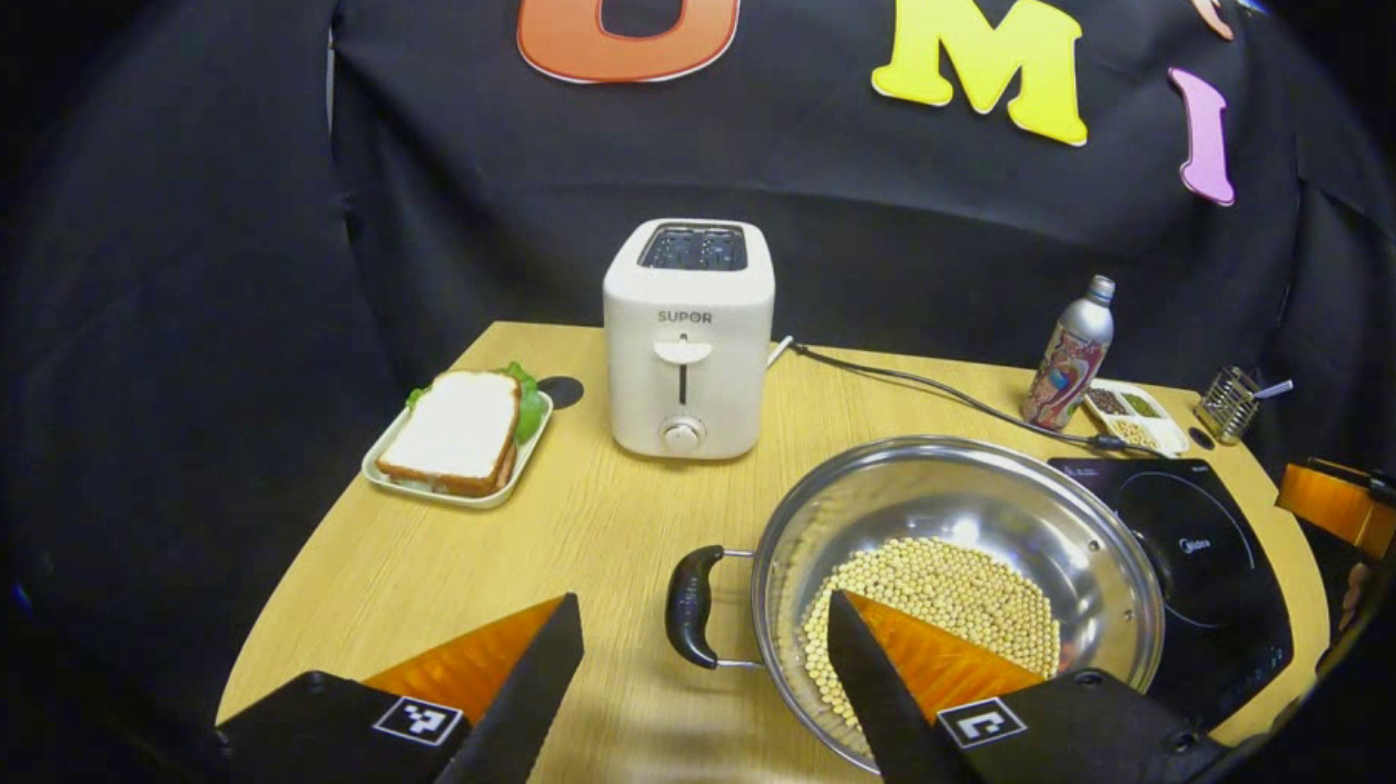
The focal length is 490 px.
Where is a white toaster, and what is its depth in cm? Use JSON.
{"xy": [692, 284], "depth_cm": 32.2}
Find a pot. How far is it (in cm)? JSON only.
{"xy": [945, 487], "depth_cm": 31.4}
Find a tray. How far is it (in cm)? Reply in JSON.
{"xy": [376, 476], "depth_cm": 30.9}
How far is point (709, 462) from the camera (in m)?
0.387
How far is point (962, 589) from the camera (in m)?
0.275
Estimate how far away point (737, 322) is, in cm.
32.0
